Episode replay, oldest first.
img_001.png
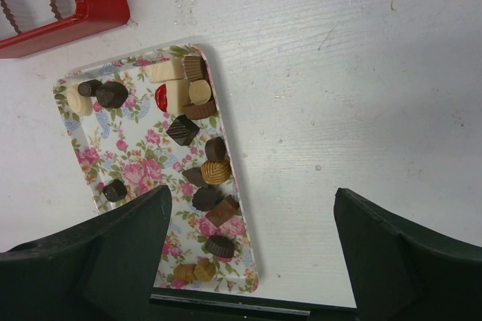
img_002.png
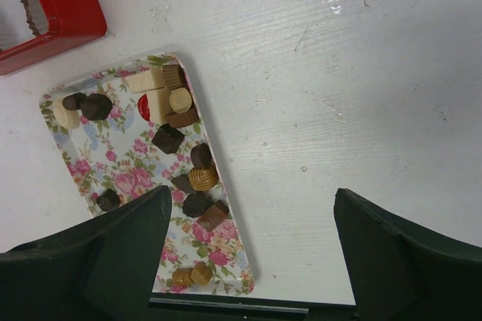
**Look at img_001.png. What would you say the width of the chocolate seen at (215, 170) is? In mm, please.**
I'd say 32 millimeters.

